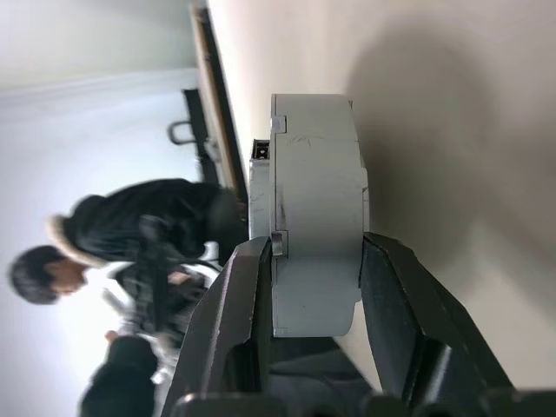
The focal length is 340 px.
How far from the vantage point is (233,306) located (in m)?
0.066

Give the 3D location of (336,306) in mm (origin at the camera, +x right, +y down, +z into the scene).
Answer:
(19, 30, 103)

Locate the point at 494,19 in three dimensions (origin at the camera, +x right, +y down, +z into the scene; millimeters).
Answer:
(53, -45, 81)

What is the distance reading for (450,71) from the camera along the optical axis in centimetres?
9.6

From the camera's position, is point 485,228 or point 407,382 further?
point 485,228

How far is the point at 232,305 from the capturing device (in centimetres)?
6.7

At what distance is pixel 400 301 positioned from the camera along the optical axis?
6.9cm

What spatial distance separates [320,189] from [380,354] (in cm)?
4.3

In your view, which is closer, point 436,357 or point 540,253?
point 436,357

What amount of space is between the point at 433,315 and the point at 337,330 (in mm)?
50

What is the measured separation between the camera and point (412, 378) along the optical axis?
0.065 metres

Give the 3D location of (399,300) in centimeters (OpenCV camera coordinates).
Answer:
(2.6, 1.9, 7.0)

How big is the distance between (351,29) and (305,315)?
0.114 metres

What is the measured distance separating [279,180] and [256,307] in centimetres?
3.9

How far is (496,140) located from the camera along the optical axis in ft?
0.288

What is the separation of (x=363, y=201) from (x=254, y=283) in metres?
0.039

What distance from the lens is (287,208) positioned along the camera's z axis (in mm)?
92

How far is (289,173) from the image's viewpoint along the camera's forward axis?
0.311ft

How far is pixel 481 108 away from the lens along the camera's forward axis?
8.9cm

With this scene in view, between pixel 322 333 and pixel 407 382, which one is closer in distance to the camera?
pixel 407 382

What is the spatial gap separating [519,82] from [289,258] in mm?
70
